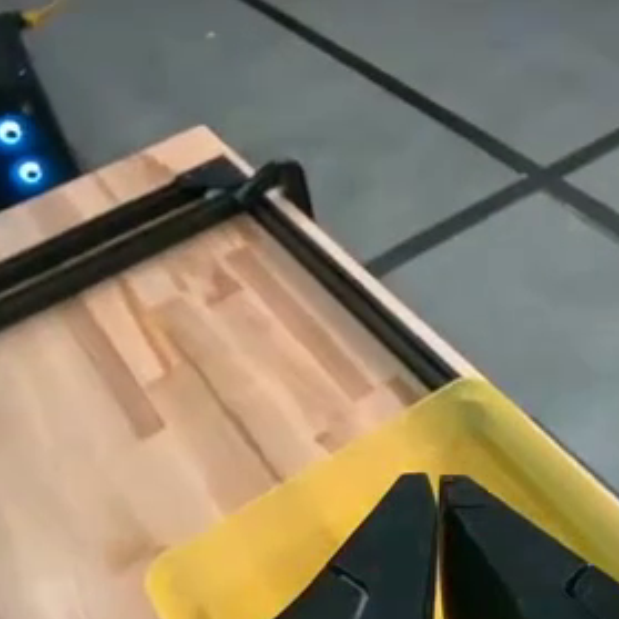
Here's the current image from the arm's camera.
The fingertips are 35.2 centimeters off the tabletop.
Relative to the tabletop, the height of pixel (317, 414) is 0.0 centimeters.
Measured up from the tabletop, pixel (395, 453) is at 3.9 centimeters.
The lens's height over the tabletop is 44.9 centimeters.
